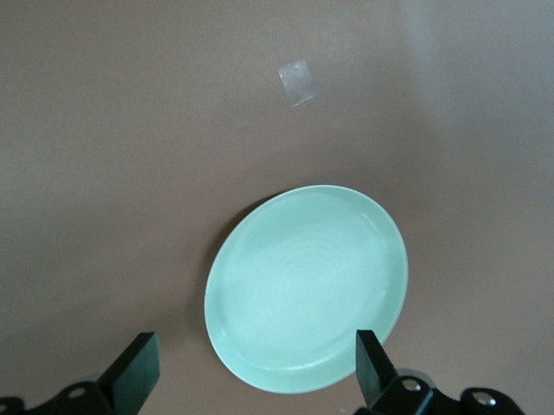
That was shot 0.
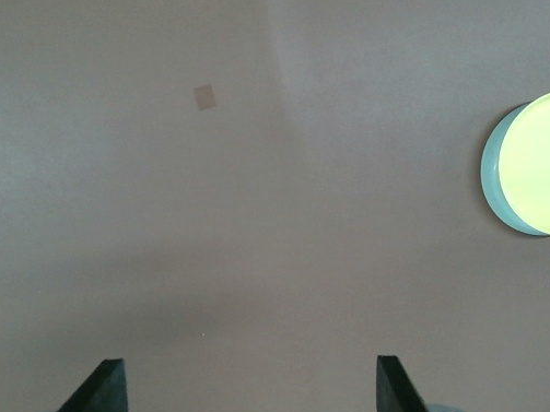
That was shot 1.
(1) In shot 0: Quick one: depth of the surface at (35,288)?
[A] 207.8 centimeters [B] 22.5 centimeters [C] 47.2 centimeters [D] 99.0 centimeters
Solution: B
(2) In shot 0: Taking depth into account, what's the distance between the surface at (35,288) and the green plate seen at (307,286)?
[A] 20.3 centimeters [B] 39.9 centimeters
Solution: A
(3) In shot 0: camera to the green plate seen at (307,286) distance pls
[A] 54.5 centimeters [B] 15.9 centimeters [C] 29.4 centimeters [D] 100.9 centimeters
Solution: C
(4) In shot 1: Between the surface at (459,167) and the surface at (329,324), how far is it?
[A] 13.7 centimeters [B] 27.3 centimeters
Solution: B
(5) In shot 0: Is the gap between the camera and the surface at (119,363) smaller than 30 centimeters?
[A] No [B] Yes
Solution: B
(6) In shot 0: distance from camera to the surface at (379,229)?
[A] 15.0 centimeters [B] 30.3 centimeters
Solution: B
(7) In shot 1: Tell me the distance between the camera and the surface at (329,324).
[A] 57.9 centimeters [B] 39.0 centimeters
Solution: A
